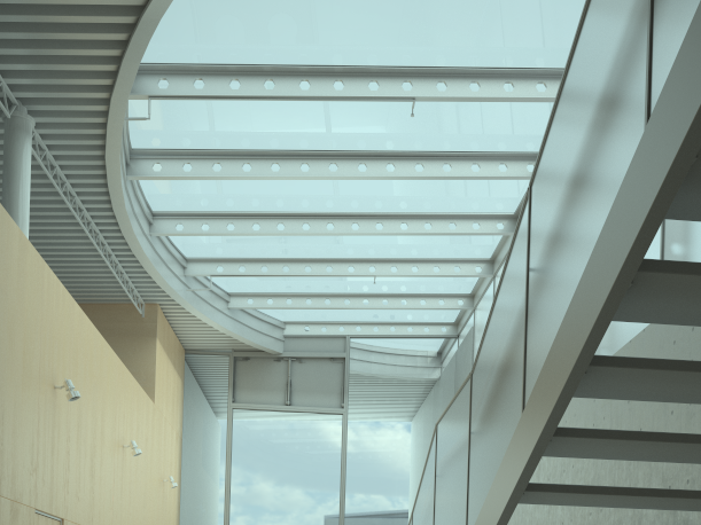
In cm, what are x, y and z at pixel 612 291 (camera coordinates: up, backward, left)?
(-8, -297, -77)

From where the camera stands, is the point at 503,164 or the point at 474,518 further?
the point at 503,164

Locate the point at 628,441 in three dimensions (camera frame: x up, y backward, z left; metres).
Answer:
(-0.67, -3.83, -1.10)

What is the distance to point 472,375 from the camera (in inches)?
220

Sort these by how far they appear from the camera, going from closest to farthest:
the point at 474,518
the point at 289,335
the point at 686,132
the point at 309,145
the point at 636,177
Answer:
the point at 686,132 < the point at 636,177 < the point at 474,518 < the point at 309,145 < the point at 289,335

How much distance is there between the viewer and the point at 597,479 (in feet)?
26.7

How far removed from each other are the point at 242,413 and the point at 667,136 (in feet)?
49.2

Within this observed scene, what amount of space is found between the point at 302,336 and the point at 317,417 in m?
1.43

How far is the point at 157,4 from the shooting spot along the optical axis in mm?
7561

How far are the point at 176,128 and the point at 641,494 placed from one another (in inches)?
289

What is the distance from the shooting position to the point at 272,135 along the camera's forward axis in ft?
35.3

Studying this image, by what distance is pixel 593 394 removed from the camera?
379 cm

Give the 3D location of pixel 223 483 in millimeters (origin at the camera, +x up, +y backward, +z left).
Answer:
(-3634, -16731, 2229)

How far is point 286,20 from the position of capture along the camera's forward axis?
8.83m

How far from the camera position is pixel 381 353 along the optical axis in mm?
17598

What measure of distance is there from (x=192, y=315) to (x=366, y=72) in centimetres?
675

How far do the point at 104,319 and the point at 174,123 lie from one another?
4871 mm

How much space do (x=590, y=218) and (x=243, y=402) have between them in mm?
14355

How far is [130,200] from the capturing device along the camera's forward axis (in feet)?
37.4

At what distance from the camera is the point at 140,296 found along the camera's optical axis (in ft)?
47.0

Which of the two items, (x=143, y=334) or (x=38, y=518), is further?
(x=143, y=334)

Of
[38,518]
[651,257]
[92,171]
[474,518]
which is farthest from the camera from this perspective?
[92,171]

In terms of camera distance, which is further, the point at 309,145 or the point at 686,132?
the point at 309,145
